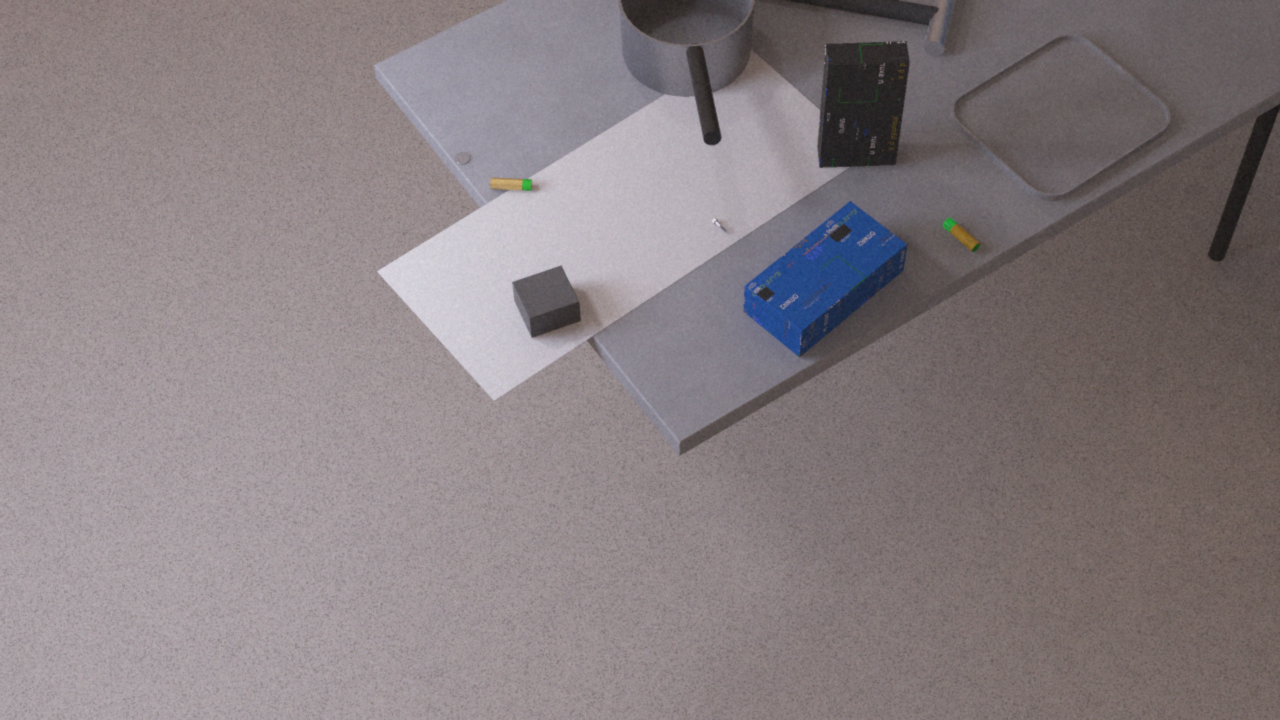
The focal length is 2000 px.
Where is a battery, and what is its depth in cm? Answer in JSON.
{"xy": [961, 234], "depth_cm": 238.0}
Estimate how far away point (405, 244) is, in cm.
342.1
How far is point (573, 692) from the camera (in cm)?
295.0
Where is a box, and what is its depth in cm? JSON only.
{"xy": [824, 278], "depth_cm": 229.9}
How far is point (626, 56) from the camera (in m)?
2.538
